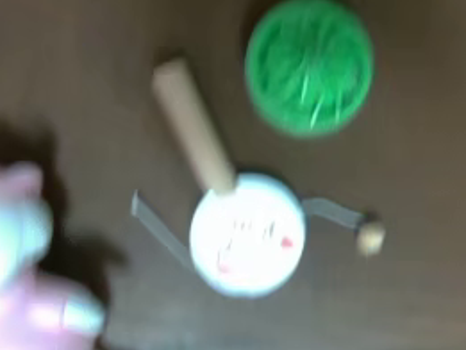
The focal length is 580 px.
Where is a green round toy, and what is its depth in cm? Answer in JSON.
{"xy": [307, 47], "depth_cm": 22.8}
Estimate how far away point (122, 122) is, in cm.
25.0
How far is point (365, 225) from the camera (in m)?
0.266
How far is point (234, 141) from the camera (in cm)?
25.7
